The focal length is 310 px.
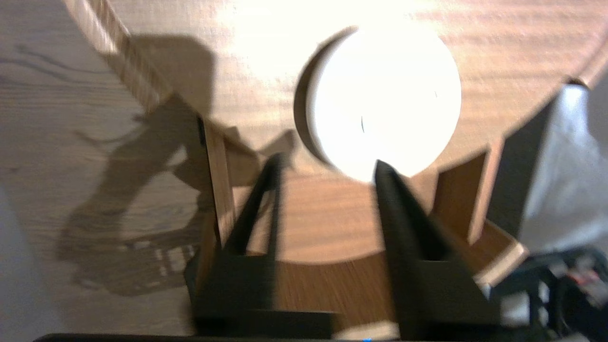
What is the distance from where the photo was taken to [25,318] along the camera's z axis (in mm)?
888

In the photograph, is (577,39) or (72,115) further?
(72,115)

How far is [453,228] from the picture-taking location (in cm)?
31.6

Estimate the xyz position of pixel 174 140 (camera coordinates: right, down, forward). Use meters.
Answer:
(-0.348, -0.091, 0.836)

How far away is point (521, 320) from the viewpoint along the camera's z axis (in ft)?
1.622

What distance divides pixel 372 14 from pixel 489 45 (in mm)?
90

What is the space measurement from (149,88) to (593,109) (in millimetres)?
659

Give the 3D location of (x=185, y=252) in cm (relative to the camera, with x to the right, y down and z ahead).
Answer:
(-36.0, 24.1, 94.3)

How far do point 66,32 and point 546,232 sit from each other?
1114mm

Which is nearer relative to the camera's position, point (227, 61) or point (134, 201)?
point (227, 61)

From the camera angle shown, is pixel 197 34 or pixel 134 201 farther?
pixel 134 201

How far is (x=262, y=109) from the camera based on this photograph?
0.199m

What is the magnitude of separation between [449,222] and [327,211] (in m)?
0.128

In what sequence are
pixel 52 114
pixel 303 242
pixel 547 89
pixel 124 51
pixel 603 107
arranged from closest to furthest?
1. pixel 124 51
2. pixel 547 89
3. pixel 303 242
4. pixel 603 107
5. pixel 52 114

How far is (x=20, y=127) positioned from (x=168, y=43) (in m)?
0.842

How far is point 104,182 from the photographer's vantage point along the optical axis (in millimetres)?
828

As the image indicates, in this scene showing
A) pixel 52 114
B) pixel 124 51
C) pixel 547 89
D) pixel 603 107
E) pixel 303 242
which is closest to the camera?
pixel 124 51

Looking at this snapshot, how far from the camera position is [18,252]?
0.834 m

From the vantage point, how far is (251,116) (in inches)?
7.83

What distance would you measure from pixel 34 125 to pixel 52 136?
0.141ft

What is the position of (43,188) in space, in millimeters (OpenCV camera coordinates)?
(-680, 38, 803)

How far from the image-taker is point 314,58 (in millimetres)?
194

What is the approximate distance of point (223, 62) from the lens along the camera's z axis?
7.28 inches
